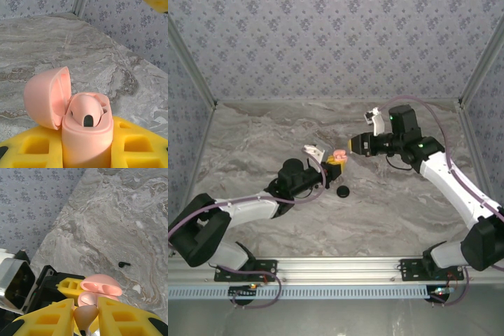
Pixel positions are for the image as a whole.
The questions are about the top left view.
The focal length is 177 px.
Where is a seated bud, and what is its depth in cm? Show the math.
Position in the image: (88, 117)
Endpoints: (75, 99), (98, 122)
Size in the image = √((98 − 75)² + (122 − 99)²) = 33 px
Physical size ≈ 1.1 cm
Depth = focal length × physical size / size in the image = 177 × 1.1 / 33 = 5.9 cm
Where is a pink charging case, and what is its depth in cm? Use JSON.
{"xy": [88, 136], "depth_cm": 5.3}
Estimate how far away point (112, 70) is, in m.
0.493
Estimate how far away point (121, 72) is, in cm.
50.0
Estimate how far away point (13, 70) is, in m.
0.378
